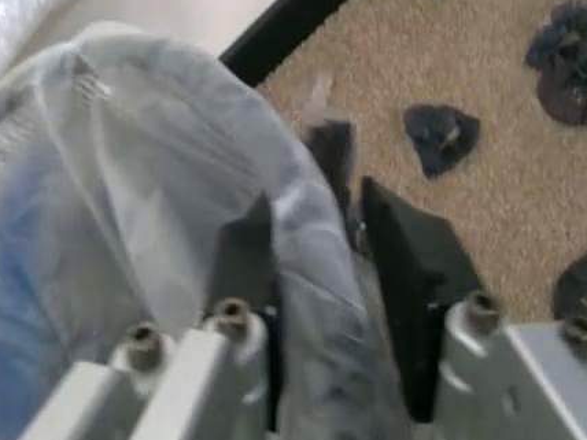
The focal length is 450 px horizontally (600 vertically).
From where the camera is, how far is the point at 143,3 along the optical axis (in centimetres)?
38.0

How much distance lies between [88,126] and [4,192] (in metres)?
0.044

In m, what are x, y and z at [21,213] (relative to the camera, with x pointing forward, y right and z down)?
(0.178, -0.113, -0.002)

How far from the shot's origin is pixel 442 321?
3.45 inches

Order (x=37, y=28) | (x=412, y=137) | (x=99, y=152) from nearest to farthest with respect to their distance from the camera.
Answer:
(x=99, y=152), (x=37, y=28), (x=412, y=137)

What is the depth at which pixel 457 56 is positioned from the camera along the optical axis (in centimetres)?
39.8

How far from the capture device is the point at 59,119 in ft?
0.548

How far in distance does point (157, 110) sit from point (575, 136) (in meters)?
0.314

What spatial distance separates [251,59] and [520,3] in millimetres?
252

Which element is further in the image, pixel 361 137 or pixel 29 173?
pixel 361 137

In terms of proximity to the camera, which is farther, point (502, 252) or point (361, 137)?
point (361, 137)

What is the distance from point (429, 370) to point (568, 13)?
1.219ft

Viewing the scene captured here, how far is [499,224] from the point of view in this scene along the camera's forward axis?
338mm

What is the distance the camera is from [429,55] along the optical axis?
41.0 centimetres

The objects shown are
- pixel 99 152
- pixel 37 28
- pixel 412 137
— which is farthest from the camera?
pixel 412 137

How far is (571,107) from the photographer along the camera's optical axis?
1.124 feet

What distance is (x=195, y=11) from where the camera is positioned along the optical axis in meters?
0.409

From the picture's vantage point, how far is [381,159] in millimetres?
397

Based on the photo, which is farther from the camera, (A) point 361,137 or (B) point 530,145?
(A) point 361,137

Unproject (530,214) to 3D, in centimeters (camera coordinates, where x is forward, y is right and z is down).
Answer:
(33.2, 17.4, -0.3)

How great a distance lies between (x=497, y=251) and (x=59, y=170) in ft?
0.963

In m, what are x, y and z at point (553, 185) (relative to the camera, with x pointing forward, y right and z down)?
(0.331, 0.191, -0.019)

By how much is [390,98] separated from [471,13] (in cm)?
9.2
